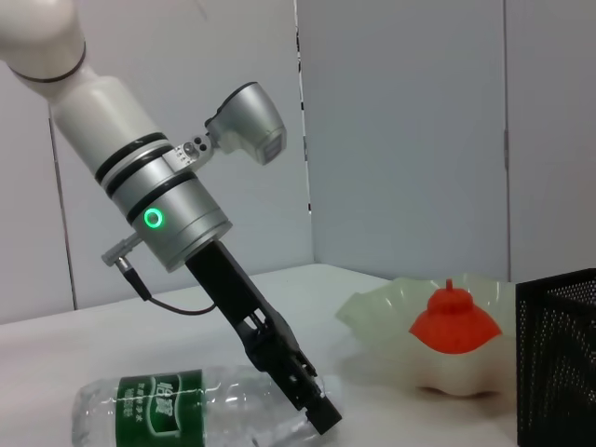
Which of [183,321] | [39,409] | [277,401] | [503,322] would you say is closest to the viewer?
[277,401]

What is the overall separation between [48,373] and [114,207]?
32.0cm

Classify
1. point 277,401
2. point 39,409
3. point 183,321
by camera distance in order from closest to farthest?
point 277,401, point 39,409, point 183,321

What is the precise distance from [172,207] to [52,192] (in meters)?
0.496

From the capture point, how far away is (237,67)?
0.907 metres

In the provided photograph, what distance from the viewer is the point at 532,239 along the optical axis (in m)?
0.646

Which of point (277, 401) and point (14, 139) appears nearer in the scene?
point (277, 401)

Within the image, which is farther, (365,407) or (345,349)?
(345,349)

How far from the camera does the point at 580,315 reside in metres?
0.317

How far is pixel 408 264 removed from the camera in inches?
32.24

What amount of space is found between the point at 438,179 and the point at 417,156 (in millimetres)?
46

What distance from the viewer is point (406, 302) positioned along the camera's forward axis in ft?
1.880

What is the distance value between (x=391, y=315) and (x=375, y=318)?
0.020m

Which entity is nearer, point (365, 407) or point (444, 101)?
point (365, 407)

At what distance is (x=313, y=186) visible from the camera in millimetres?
985

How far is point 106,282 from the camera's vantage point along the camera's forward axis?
84.1 centimetres

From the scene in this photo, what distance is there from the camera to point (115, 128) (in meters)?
0.380

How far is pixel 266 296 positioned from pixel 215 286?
0.412 metres

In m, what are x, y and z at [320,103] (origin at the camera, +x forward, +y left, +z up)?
(0.934, -0.027, 0.200)

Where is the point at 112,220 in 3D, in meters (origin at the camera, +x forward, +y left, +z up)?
(0.834, 0.283, 0.006)

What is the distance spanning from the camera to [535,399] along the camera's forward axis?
1.160 ft

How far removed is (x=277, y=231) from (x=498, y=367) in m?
0.593

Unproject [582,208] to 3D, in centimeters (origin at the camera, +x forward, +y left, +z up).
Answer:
(59.0, -28.8, 1.7)
